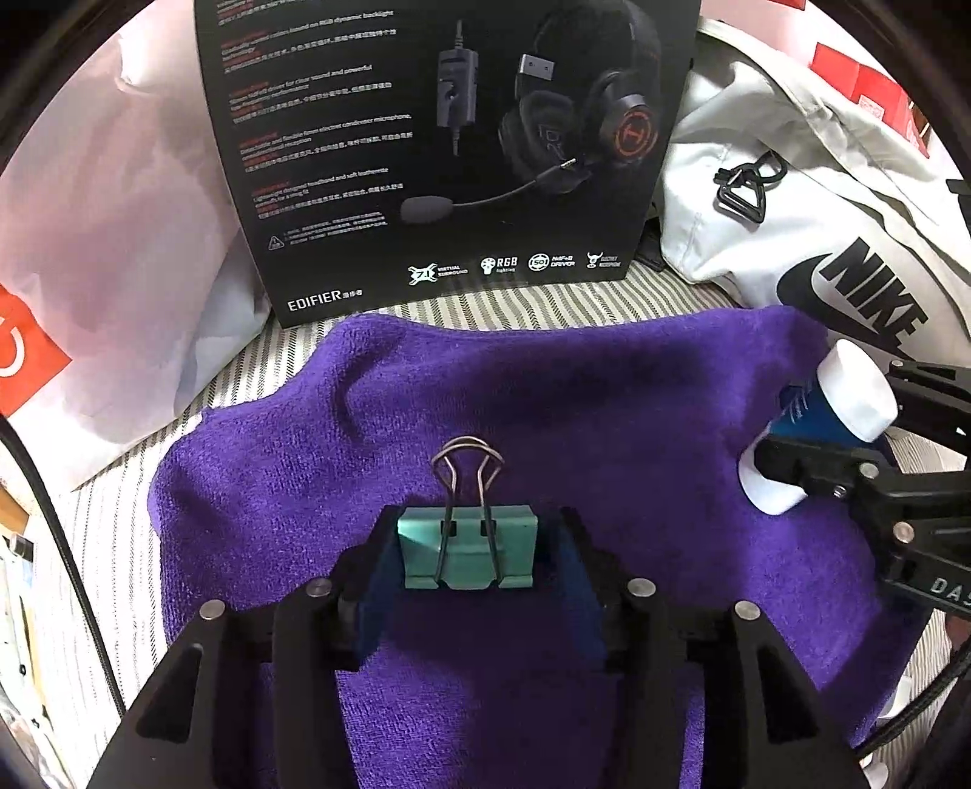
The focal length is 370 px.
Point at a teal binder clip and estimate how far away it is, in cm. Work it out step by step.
Position in the image: (453, 546)
Edge pixels: (403, 513), (533, 513)
Size in pixels = 533 - 403 = 130 px
Actual size ~ 3.9 cm
Distance = focal length * actual size / size in pixels = 370 * 3.9 / 130 = 11.1 cm
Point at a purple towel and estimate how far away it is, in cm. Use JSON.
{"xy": [629, 425], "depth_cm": 14.4}
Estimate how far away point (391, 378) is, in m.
0.116
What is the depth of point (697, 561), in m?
0.115
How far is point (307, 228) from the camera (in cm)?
13.3
